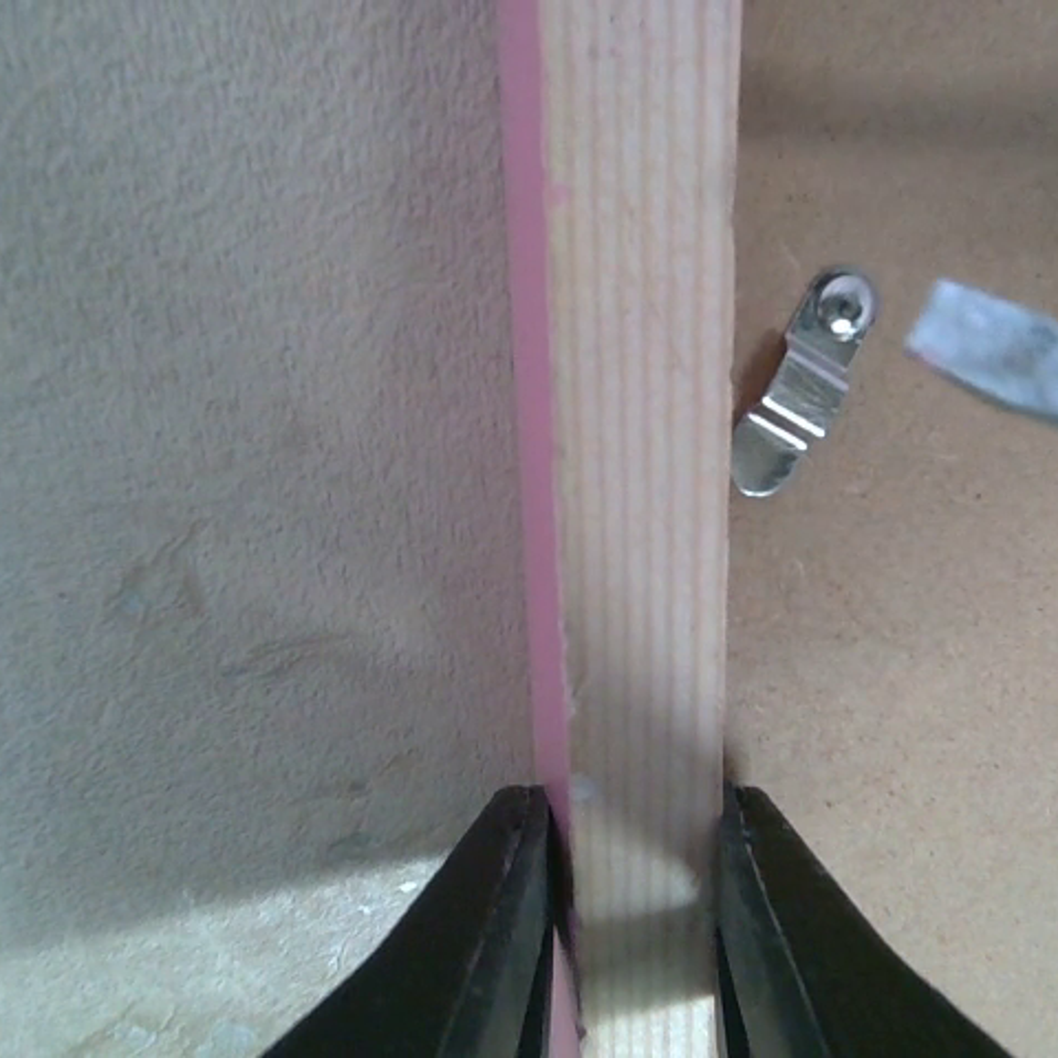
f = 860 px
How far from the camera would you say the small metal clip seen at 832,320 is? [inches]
Depth: 3.3 inches.

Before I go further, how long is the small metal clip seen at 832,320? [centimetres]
About 2.4 centimetres, I think.

